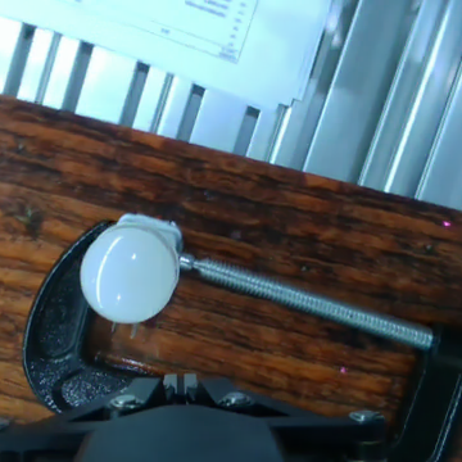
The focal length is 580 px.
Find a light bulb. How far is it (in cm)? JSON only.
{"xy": [125, 272], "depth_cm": 28.1}
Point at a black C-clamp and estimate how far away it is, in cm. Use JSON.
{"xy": [54, 353], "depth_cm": 38.7}
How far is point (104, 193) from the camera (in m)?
0.392
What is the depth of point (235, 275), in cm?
37.6
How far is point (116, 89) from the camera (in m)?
0.388
